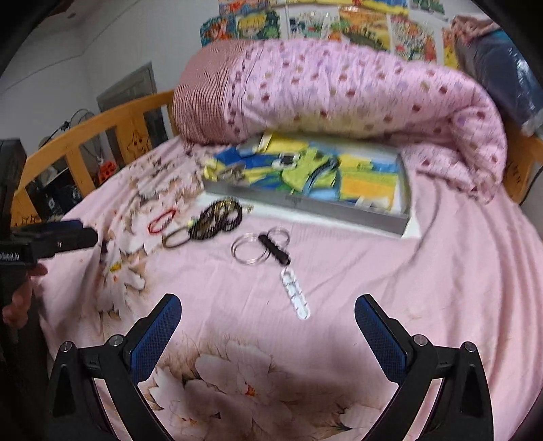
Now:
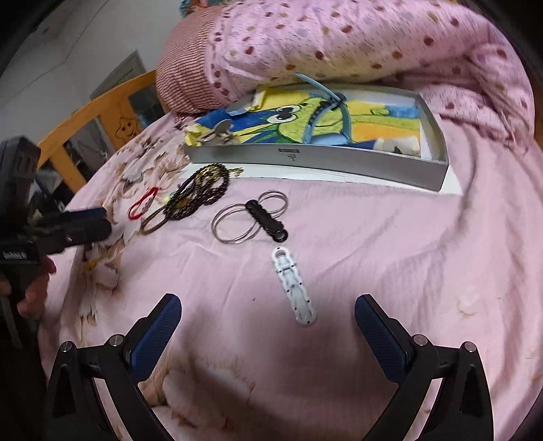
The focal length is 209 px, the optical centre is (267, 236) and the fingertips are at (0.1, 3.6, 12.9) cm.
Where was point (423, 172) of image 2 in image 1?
[389, 223]
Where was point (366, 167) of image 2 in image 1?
[348, 216]
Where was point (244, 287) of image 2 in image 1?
[260, 294]
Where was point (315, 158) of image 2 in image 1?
[311, 206]
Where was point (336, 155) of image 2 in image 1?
[326, 207]
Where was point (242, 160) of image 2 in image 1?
[252, 198]
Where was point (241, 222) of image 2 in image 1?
[255, 249]
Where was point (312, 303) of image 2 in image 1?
[308, 306]
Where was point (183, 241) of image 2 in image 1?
[207, 258]
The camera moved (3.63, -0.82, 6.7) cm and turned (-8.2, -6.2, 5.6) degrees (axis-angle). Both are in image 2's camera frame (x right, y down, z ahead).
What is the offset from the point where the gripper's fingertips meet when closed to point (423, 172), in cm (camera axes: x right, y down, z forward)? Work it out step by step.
Same point in image 1: (389, 223)
Lens distortion: too large to triangulate
Estimated depth ~ 14.5 cm
Right of the camera ~ 14.2 cm
Down from the camera ~ -5.9 cm
From the fingertips = (right, down, depth) - fingertips = (14.2, -5.9, 14.5) - (0.1, 3.6, 12.9) = (14.1, -9.5, 1.6) cm
Between the fingers? no
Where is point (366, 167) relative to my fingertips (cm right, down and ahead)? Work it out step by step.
Same point in image 1: (348, 216)
Lens distortion: too large to triangulate
Estimated depth ~ 17.8 cm
Right of the camera ~ 9.5 cm
Down from the camera ~ -6.7 cm
From the fingertips = (right, down, depth) - fingertips = (9.5, -6.7, 17.8) - (0.1, 3.6, 12.9) = (9.4, -10.3, 4.9) cm
Between the fingers? no
